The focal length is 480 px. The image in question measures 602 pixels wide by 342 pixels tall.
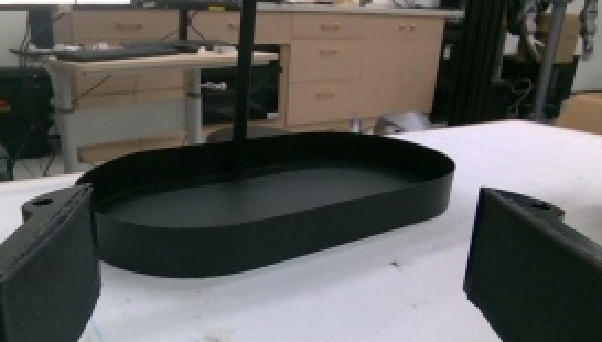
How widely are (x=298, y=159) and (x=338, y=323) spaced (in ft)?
0.88

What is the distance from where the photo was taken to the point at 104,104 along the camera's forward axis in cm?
160.9

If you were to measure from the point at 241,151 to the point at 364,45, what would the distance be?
7.520ft

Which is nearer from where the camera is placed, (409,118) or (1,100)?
(1,100)

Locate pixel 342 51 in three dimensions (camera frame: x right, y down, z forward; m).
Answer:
(0.204, -0.608, 2.526)

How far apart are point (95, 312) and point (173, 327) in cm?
4.1

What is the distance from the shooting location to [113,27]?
5.720ft

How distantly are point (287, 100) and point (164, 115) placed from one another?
2.535 ft

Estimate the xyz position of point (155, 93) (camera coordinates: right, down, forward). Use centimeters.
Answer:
(-52.9, -28.1, 169.5)

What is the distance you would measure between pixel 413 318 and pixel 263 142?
0.25 meters

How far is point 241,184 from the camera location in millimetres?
431

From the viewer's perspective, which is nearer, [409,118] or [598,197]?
[598,197]

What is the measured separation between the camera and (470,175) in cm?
52.9

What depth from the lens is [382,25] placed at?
2.64 m

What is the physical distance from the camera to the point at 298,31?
7.683ft

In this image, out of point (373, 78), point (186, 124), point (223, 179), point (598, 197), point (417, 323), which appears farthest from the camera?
point (373, 78)

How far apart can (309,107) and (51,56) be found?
1352 mm

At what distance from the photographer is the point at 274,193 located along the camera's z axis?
417 mm

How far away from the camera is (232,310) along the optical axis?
238mm

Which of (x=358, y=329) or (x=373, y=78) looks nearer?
(x=358, y=329)

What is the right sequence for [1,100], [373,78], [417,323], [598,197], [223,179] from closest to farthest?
1. [417,323]
2. [223,179]
3. [598,197]
4. [1,100]
5. [373,78]

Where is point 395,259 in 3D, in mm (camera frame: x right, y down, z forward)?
(59, 56, 314)

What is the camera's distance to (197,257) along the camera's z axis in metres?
0.26
